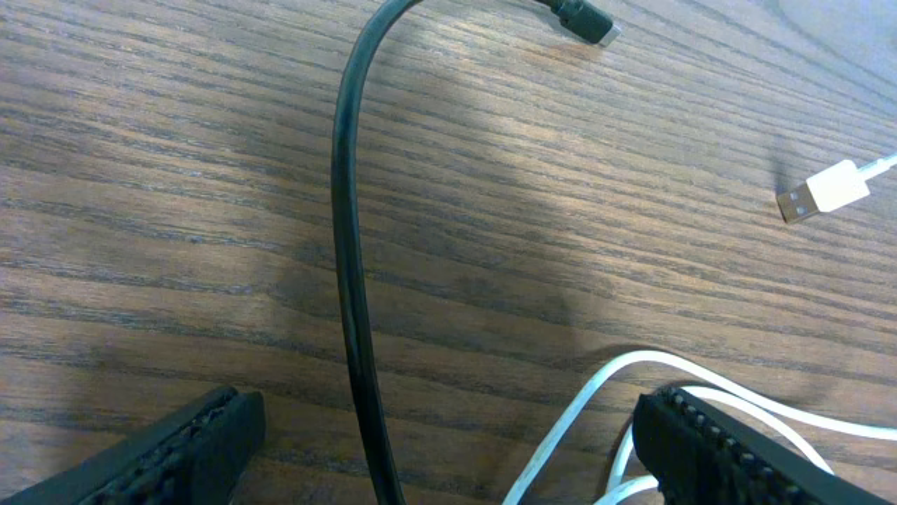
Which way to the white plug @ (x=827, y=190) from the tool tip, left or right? Going by the photo, right.
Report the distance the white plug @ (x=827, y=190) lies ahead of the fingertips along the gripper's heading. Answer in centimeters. Still 9.6 centimeters.
